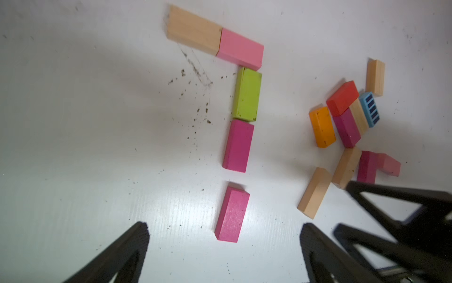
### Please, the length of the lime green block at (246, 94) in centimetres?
6.3cm

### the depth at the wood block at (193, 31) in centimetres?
17.8cm

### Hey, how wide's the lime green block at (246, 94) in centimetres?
3.3cm

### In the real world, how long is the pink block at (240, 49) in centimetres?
5.8cm

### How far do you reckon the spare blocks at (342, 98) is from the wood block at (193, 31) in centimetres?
25.2cm

